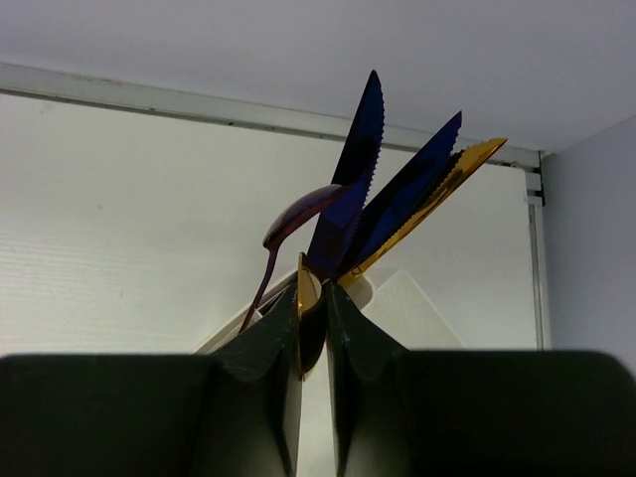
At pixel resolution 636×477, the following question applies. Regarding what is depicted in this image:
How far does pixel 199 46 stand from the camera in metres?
0.32

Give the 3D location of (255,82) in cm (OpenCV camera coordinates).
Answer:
(-5.4, -14.3, 36.2)

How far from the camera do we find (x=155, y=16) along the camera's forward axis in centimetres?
28.5

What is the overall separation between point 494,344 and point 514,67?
0.26 metres

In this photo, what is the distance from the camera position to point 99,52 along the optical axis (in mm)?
327

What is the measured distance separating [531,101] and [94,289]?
431 mm

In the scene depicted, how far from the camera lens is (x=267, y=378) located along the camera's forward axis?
60mm

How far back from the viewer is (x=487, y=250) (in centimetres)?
41.5

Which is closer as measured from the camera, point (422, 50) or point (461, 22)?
point (461, 22)

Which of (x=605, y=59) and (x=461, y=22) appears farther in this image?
(x=605, y=59)

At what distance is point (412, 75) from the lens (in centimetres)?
34.2

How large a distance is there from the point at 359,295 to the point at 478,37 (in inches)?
8.61

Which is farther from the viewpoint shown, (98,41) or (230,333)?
(98,41)

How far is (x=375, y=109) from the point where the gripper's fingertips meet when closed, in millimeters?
73

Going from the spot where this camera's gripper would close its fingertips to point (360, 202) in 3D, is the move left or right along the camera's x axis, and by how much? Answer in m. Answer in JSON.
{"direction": "right", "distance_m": 0.020}

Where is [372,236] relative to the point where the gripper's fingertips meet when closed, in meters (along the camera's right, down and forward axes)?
(0.029, -0.021, 0.048)

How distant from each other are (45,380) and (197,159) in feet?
1.14

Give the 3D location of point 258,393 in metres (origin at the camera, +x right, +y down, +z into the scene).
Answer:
(-0.007, 0.020, 0.051)

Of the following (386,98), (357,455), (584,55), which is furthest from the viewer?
(386,98)

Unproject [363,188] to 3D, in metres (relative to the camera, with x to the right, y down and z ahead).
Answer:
(0.021, -0.021, 0.166)

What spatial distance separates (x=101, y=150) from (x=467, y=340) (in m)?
0.39

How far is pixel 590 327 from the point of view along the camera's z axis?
411mm

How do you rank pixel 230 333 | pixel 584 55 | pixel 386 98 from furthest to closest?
pixel 386 98 → pixel 584 55 → pixel 230 333

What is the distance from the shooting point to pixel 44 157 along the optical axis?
0.33 metres

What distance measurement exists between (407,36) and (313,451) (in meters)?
0.35

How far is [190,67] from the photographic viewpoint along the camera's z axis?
34.3 centimetres

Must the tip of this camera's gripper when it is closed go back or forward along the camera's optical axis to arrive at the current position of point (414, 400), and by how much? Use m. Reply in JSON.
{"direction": "back", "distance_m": 0.116}
